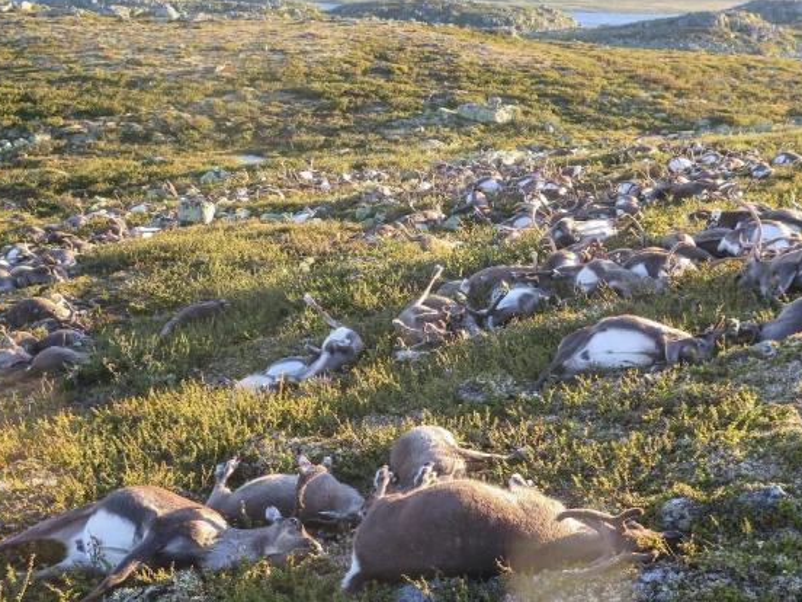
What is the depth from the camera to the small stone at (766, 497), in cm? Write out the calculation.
Edges: (740, 501), (786, 491)
True span across the view ≈ 24.9 cm
Span in pixels = √((786 - 740)² + (501 - 491)²) = 47 px
Focal length ≈ 820 px
Depth = focal length × true span / span in pixels = 820 × 24.9 / 47 = 434.4 cm
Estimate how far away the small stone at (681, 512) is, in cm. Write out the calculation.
Edges: (659, 511), (698, 511)
True span across the view ≈ 21.0 cm
Span in pixels = 698 - 659 = 39 px
Depth = focal length × true span / span in pixels = 820 × 21.0 / 39 = 441.5 cm
